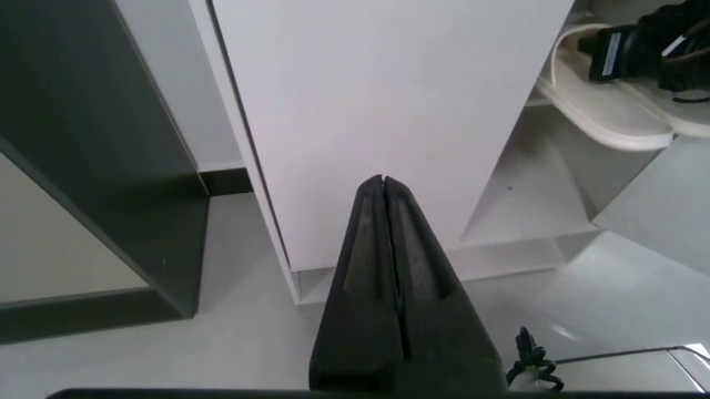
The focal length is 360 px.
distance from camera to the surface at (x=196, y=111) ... 43.4 centimetres
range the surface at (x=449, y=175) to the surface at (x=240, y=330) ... 32.2 centimetres
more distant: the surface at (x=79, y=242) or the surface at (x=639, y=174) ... the surface at (x=639, y=174)
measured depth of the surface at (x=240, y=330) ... 44.7 centimetres
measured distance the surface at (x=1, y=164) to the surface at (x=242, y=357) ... 30.5 centimetres
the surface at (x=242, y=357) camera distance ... 42.9 centimetres
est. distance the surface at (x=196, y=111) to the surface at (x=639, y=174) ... 48.1 centimetres
